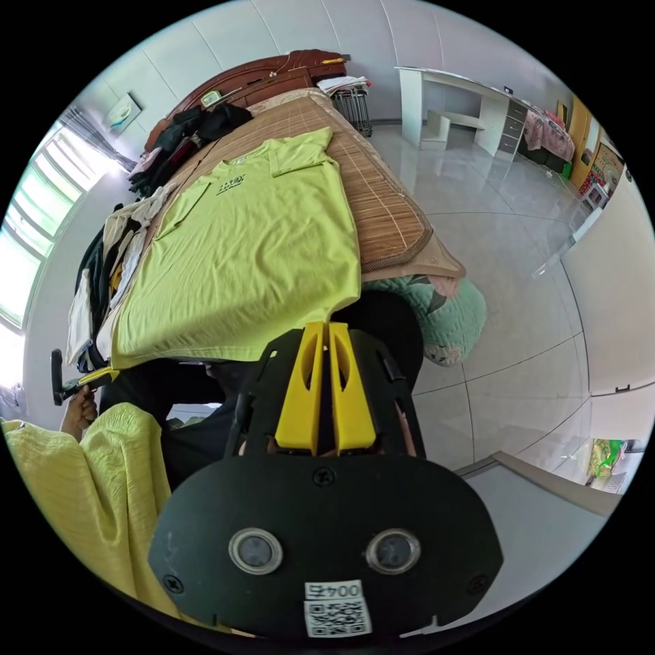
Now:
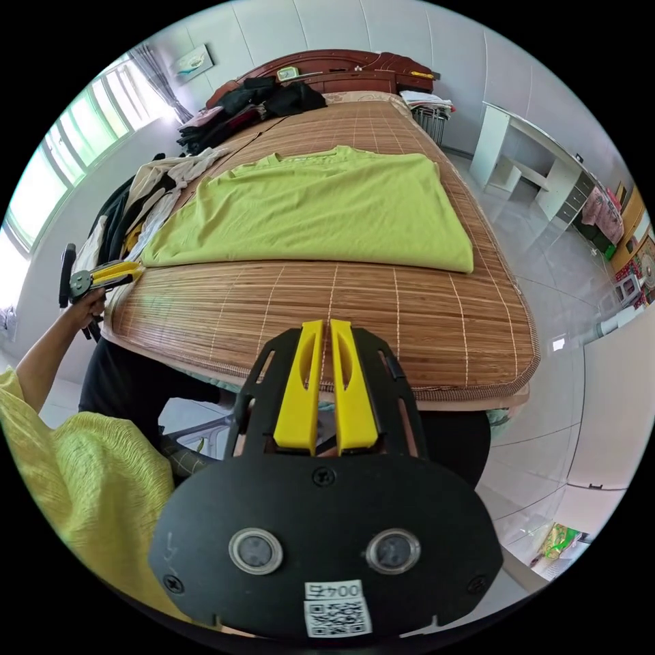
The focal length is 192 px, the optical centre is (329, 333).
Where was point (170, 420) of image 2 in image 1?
hidden
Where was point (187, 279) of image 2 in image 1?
[168, 286]
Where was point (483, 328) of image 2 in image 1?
[363, 230]
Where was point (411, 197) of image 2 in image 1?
[310, 175]
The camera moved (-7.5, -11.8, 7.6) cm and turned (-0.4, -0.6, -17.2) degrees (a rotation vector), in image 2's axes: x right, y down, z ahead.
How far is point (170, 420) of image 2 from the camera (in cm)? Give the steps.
Match in image 1: hidden, so can't triangulate
Depth by eye: about 77.4 cm
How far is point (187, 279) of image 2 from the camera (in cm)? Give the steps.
Match in image 1: (168, 286)
Lens distortion: too large to triangulate
Depth by eye: about 26.0 cm
